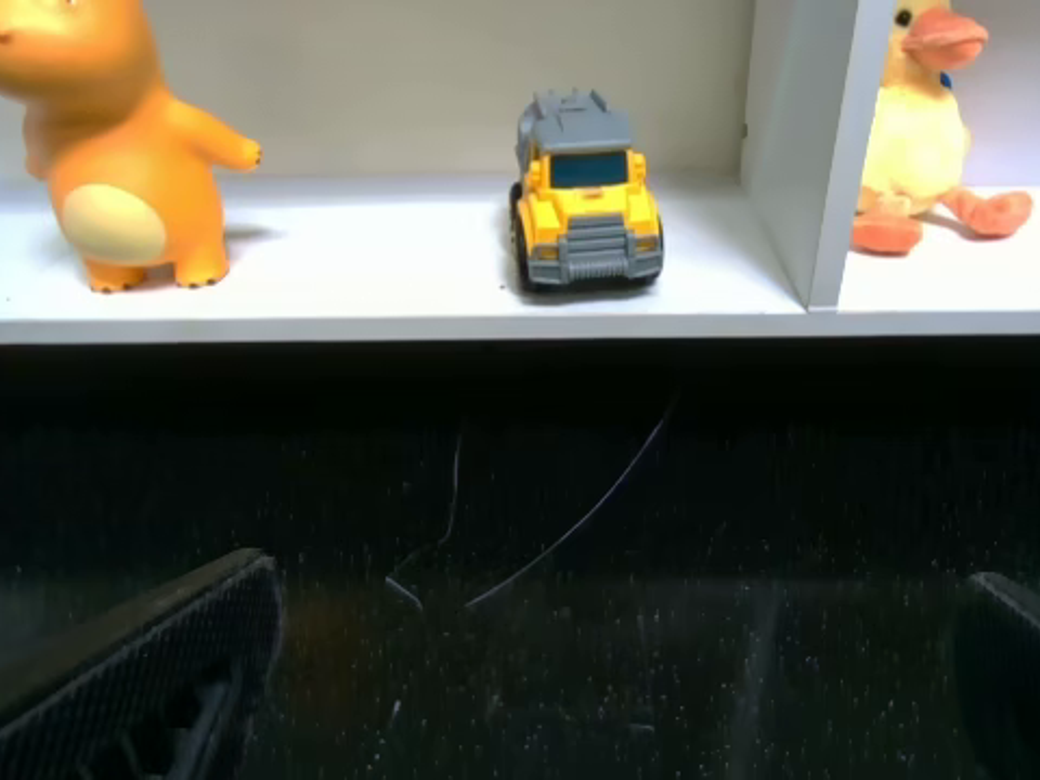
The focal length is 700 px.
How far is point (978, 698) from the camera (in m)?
0.090
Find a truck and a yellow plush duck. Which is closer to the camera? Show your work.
Truck: pixel (586, 215), depth ≈ 28.5 cm
Yellow plush duck: pixel (919, 141), depth ≈ 32.8 cm
Compare the depths: 28.5 < 32.8
Closer to the camera: truck
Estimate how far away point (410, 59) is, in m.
0.416
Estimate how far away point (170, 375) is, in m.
0.438
